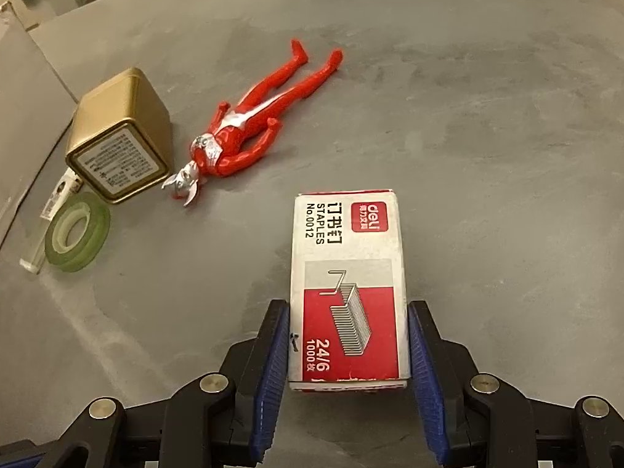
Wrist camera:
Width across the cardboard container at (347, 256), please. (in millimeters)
36 millimeters
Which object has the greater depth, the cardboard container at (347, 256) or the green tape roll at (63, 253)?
the green tape roll
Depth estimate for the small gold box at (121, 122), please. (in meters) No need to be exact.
0.15 meters
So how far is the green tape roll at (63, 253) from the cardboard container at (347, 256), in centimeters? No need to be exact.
16 centimeters
